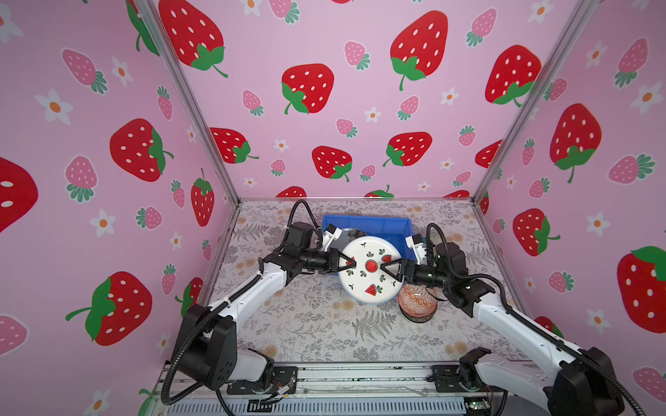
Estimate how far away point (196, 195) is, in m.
0.957
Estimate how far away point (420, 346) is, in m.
0.820
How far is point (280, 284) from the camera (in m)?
0.591
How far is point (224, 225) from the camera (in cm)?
119.3
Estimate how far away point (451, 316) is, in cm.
88.0
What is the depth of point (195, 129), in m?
0.947
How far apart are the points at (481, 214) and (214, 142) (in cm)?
125.8
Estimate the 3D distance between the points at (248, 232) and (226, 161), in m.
0.324
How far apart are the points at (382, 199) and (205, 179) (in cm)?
78.9
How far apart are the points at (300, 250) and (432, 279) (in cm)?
35.9
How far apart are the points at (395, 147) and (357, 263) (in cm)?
56.3
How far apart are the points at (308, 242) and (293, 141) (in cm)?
53.8
